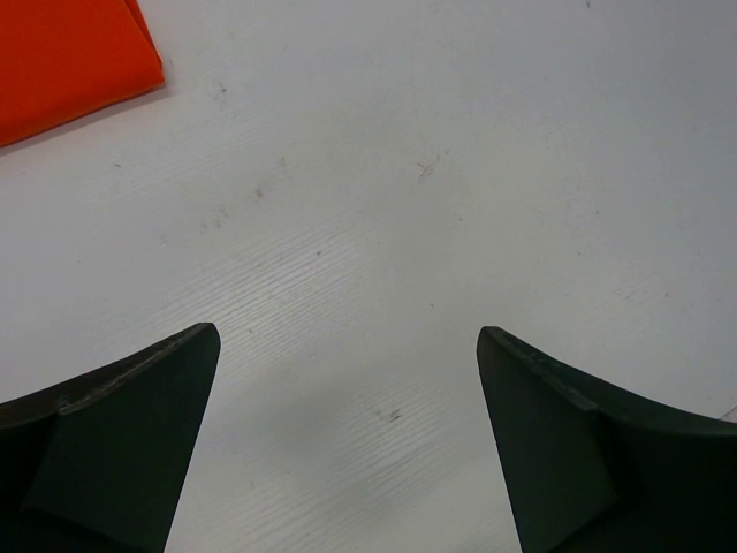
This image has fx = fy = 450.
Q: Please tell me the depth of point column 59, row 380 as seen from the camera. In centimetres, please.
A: Roughly 29.9 cm.
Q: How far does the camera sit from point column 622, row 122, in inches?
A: Somewhere near 15.0 in.
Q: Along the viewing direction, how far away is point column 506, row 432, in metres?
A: 0.122 m, roughly.
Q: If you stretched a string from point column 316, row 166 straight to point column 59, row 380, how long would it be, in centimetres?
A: I get 23.2 cm.
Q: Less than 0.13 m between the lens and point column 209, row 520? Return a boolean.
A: false
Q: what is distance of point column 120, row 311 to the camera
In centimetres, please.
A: Roughly 31.0 cm from the viewpoint.
